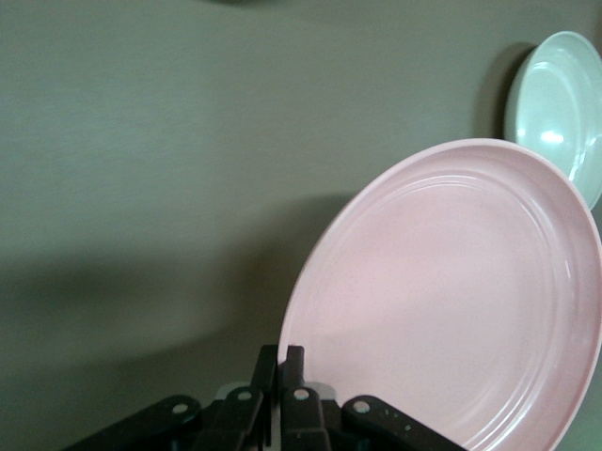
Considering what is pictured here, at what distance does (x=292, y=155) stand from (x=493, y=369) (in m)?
0.178

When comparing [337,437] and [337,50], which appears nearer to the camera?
[337,437]

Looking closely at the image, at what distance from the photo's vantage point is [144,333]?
0.661 feet

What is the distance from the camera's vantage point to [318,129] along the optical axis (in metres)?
0.252

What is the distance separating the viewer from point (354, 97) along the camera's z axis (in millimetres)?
265

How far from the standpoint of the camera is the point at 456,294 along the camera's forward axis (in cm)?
19.2

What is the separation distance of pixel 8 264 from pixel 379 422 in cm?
17.9

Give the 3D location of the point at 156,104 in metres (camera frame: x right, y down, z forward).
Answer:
(-0.081, -0.069, 0.199)

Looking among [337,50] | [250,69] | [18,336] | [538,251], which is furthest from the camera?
[337,50]

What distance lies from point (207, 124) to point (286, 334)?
0.442 ft

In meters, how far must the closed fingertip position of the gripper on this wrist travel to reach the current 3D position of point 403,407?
0.073

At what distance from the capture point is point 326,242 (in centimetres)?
14.9

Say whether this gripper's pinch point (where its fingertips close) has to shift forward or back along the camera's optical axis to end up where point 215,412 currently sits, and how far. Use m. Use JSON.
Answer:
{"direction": "back", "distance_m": 0.050}

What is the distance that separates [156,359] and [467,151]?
196 mm

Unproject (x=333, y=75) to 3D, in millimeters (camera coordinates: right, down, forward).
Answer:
(21, -108, 256)

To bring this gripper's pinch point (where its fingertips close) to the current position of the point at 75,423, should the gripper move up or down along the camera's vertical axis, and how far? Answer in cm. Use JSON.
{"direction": "down", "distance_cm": 3.8}

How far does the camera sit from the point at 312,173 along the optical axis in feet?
0.825

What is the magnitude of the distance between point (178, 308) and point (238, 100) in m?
0.130

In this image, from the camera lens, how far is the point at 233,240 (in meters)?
0.225

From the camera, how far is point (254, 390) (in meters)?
0.121

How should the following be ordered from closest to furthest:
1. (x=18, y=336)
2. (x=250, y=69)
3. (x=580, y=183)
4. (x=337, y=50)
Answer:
(x=18, y=336)
(x=250, y=69)
(x=337, y=50)
(x=580, y=183)

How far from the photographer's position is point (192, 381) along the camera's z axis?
21.6 cm

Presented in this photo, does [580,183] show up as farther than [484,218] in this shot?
Yes

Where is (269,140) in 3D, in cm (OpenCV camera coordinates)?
(-2.2, -5.7, 23.4)

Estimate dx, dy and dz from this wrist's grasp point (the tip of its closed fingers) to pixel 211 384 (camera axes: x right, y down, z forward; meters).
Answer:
(-0.046, 0.033, 0.057)

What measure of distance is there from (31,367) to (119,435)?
4.56 inches

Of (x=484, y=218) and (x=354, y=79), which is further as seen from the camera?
(x=354, y=79)
